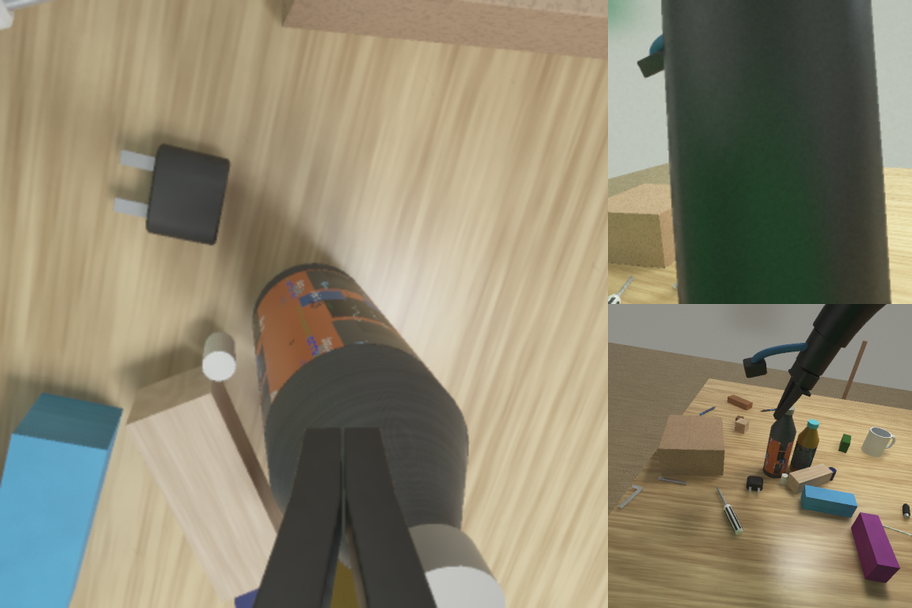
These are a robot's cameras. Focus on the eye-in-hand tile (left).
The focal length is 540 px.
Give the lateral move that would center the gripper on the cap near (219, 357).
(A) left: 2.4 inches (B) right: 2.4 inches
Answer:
A
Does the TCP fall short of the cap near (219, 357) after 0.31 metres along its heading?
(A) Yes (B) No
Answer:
B
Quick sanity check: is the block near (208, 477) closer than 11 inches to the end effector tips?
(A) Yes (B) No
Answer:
A
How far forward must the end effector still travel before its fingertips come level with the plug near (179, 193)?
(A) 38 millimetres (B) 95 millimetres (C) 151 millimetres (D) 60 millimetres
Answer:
C
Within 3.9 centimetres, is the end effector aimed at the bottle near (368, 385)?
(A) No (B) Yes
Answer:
B
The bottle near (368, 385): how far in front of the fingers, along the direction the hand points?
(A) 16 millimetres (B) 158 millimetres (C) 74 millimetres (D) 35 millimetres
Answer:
D
